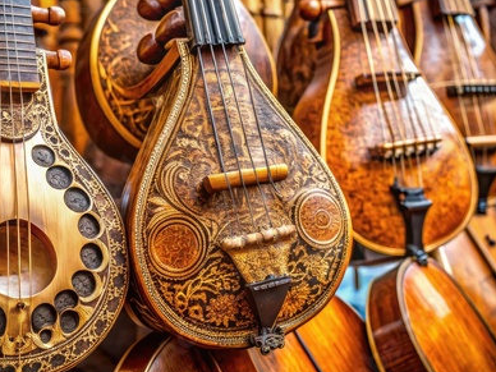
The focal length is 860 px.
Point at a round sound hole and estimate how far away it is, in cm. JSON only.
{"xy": [15, 257], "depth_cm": 78.7}
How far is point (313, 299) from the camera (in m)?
0.865
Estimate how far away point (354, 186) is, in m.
1.053
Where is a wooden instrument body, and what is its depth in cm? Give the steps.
Location: (202, 224)
Edge pixels: (210, 55), (240, 347)
Apparent size = sqrt((240 - 210)^2 + (347 - 55)^2) = 294 px
Real size ≈ 29.0 cm
Depth = focal length * real size / apparent size = 860 * 29.0 / 294 = 84.8 cm
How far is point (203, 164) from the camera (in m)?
0.863
